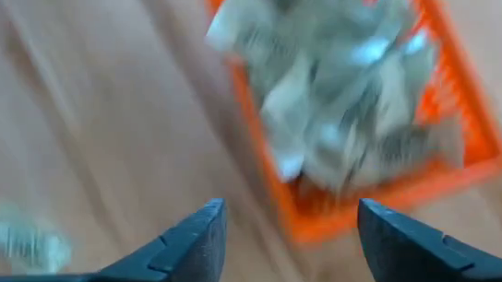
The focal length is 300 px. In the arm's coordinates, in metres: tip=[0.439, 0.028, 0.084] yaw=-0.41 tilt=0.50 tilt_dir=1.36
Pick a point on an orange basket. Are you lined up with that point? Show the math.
Orange basket: pixel (319, 216)
Going straight down, the gripper lands at: (297, 206)
Error right in the picture ≈ 0.011 m
Error up in the picture ≈ -0.005 m
Picture right, in the arm's axes = (cos(yaw), sin(yaw)) = (cos(-0.41), sin(-0.41)) = (0.917, -0.399)
Picture up, in the arm's axes = (-sin(yaw), cos(yaw)) = (0.399, 0.917)
Move = error right × picture right + error up × picture up = 0.011 × (0.917, -0.399) + (-0.005) × (0.399, 0.917) = (0.008, -0.009) m
New position = tip + move = (0.439, 0.028) + (0.008, -0.009) = (0.447, 0.019) m
Distance to move = √(0.008² + (-0.009)²) = 0.012 m
Lined up (within 0.02 m)? 0.012 < 0.02, so yes
